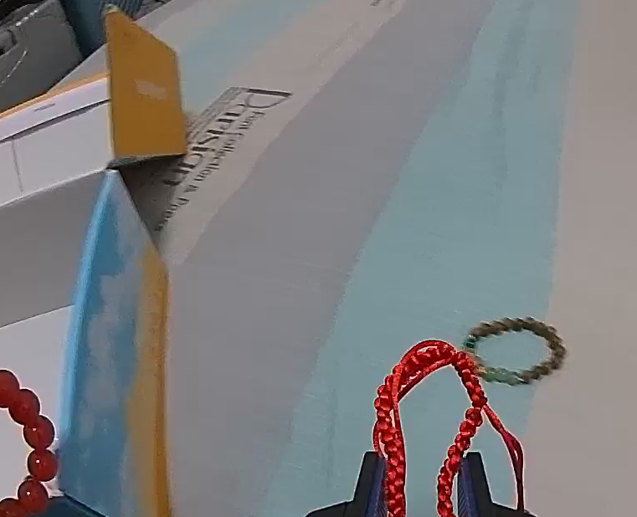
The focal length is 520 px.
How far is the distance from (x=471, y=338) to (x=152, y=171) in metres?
0.392

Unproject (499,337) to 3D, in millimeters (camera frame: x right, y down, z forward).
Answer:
(120, 52, 327)

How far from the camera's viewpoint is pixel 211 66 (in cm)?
72.3

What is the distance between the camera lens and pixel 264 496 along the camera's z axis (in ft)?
0.948

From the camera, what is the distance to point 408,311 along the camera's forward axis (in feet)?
1.177

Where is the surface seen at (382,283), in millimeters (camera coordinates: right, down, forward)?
(47, 18, 381)

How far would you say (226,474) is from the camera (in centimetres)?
30.3

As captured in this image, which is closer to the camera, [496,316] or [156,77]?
[496,316]

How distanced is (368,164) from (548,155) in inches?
6.93

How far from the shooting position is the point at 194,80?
2.297 feet

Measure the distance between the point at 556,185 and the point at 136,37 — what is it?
1.289 ft

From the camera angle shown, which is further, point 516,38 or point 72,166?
point 516,38

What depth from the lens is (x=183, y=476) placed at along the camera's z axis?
1.009 ft

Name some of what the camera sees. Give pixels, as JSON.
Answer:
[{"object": "brown-and-green bead bracelet", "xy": [519, 351]}, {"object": "red braided cord bracelet", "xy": [427, 385]}]

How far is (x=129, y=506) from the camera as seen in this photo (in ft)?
0.795

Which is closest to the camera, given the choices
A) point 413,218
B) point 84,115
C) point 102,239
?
point 102,239

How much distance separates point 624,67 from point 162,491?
0.707 metres

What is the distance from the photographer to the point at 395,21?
2.416 feet
